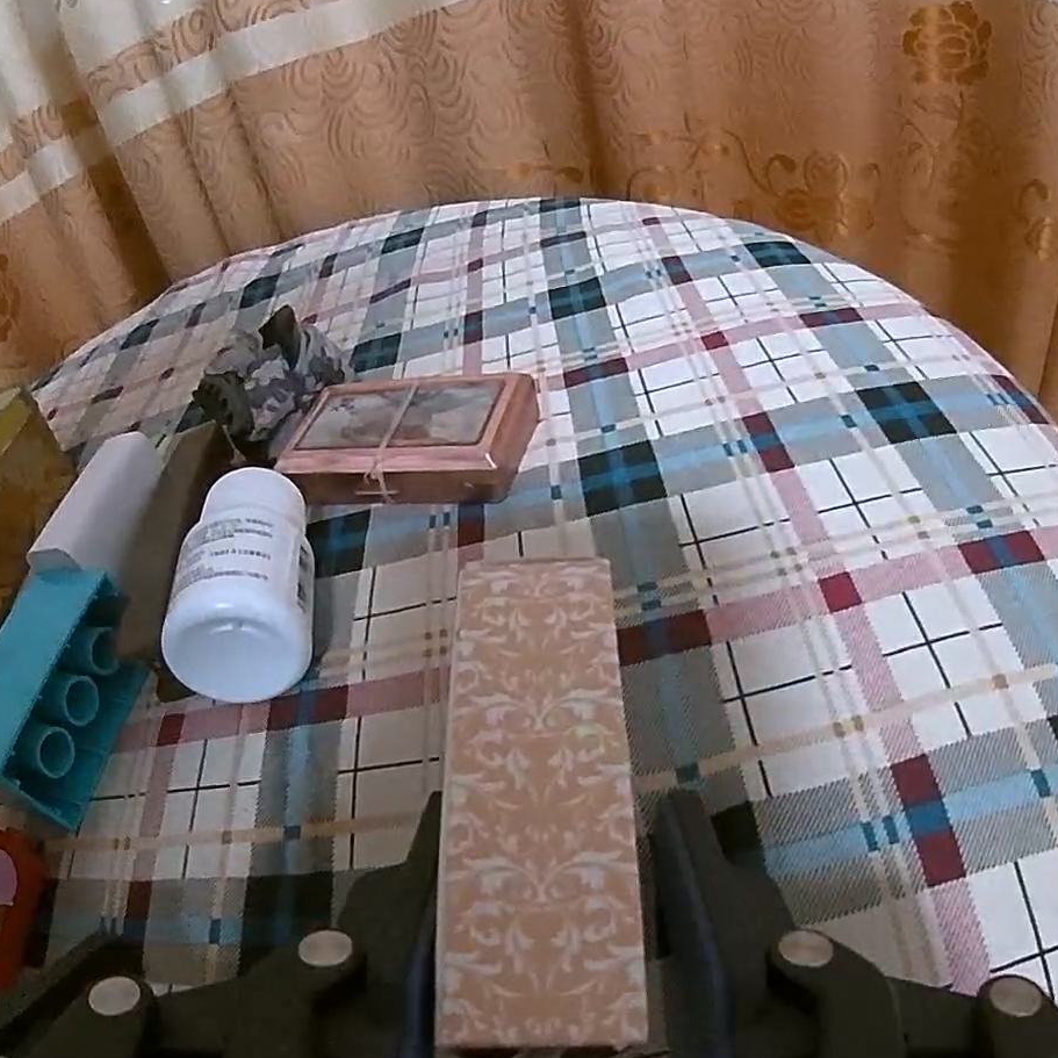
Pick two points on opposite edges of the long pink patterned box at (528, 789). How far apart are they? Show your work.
Physical size ≈ 2.4 cm
Endpoints: (443, 789), (633, 789)
Apparent size = 633 - 443 = 190 px
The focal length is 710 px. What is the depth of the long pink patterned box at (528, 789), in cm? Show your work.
Depth = focal length · physical size / apparent size = 710 · 2.4 / 190 = 9.0 cm
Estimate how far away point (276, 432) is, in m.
0.21
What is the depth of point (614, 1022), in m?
0.07
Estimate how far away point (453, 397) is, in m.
0.20
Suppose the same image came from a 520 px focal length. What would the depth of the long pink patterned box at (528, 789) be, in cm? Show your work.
Depth = focal length · physical size / apparent size = 520 · 2.4 / 190 = 6.6 cm
